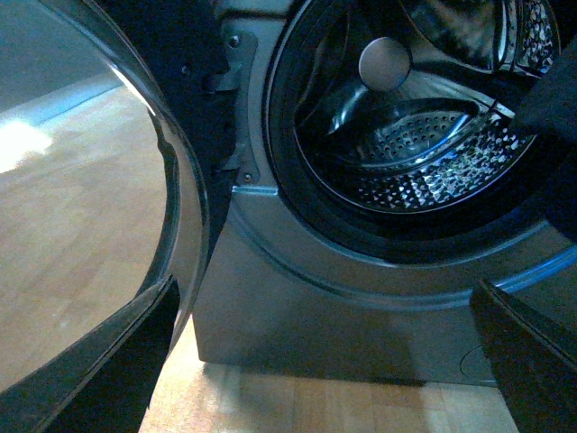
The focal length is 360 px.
Compute the depth of the point at <519, 342> in camera coordinates. [cm] Format: JSON
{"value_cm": 7.9}
Let me know the depth of the point at <87, 387>. [cm] Format: JSON
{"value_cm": 6.2}
Camera distance of the point at <288, 96>? [cm] Format: JSON
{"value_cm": 37.3}
How far apart, point to point, are the point at <166, 77> and the point at <499, 228>? [cm] Format: JSON
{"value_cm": 42.8}
